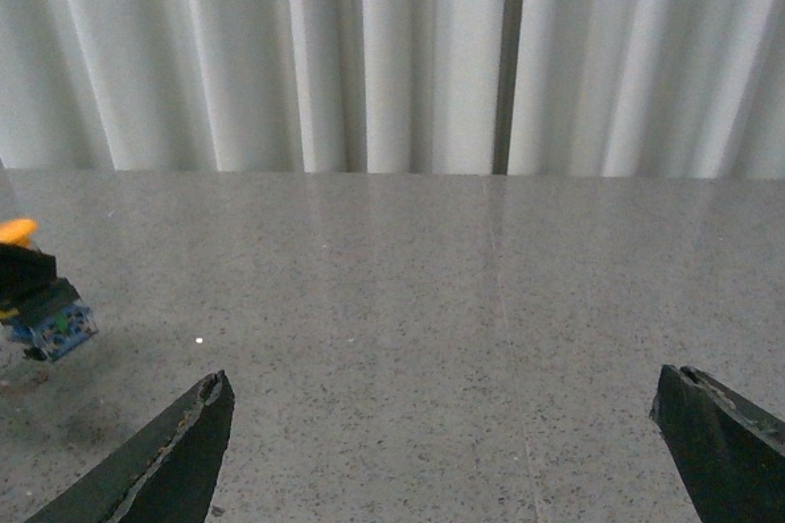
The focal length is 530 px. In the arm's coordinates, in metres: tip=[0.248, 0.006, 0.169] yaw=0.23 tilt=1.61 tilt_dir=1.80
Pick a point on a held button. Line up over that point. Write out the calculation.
Held button: pixel (46, 321)
Spot straight below the gripper: below the image
Offset right in the image: about -0.200 m
Offset up in the image: about 0.163 m
Image right, in the arm's axes = (cos(yaw), sin(yaw)) = (cos(0.23), sin(0.23)) = (0.974, 0.228)
Image up, in the arm's axes = (-sin(yaw), cos(yaw)) = (-0.228, 0.974)
Move = offset right * image right + offset up * image up = -0.200 * (0.974, 0.228) + 0.163 * (-0.228, 0.974) = (-0.232, 0.113) m
New position = tip + move = (0.248, 0.006) + (-0.232, 0.113) = (0.016, 0.119) m
Length of the move = sqrt((-0.232)^2 + 0.113^2) = 0.258 m
Lined up already (within 0.02 m)? 0.258 >= 0.02, so no
